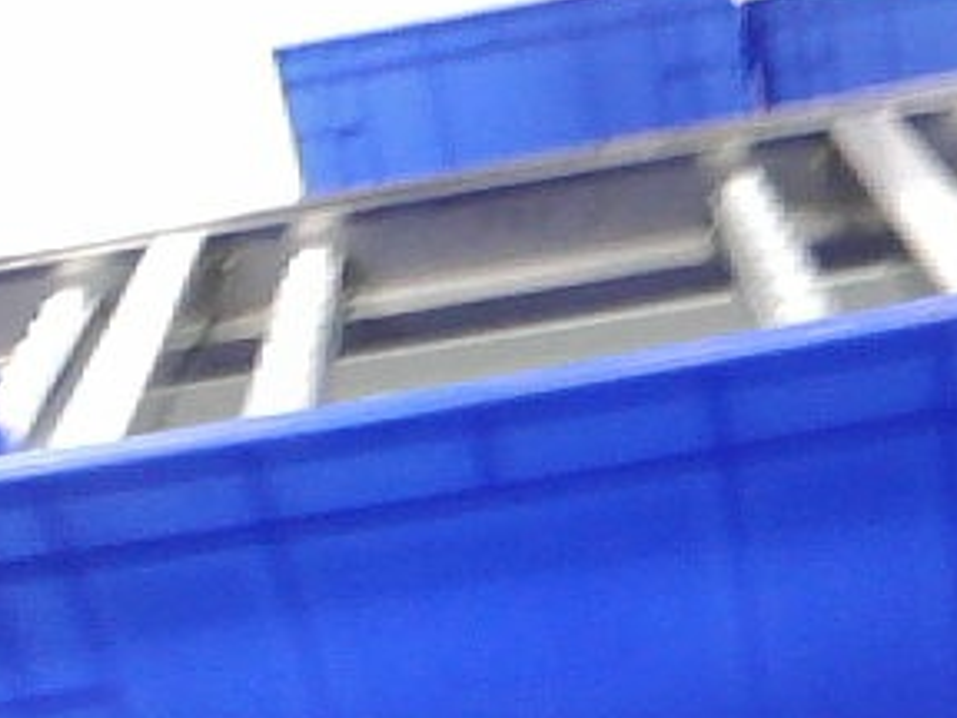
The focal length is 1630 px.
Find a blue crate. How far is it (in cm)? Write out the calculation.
Position in the image: (456, 91)
Endpoints: (295, 122), (739, 42)
Size in the image = sqrt((739 - 295)^2 + (122 - 42)^2) = 451 px
Physical size ≈ 42.0 cm
Depth = focal length * physical size / size in the image = 1630 * 42.0 / 451 = 151.8 cm
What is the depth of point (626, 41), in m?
1.518
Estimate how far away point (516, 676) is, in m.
0.520
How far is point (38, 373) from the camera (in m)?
1.043
